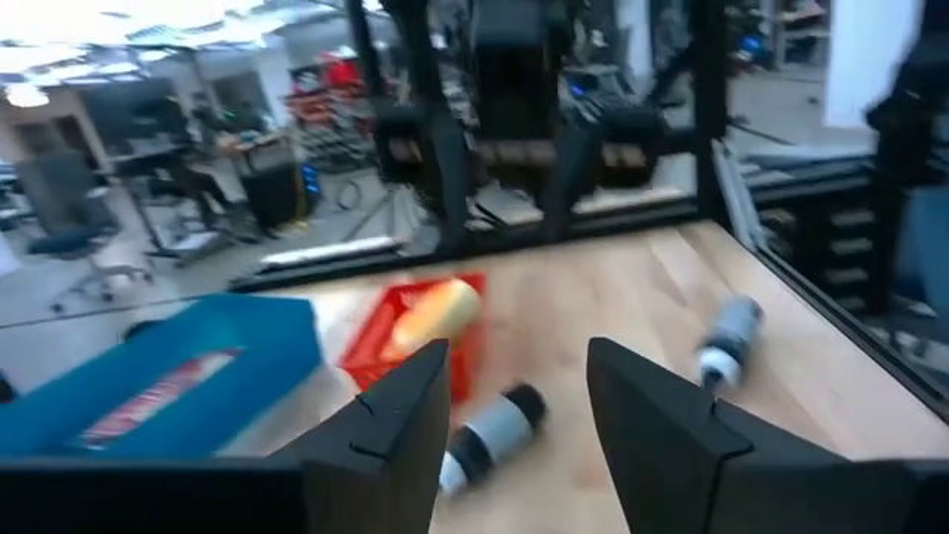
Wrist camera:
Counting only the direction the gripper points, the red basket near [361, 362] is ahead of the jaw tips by 27.4 cm.
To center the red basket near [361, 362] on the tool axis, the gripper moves 11.5 cm left and 16.5 cm down.
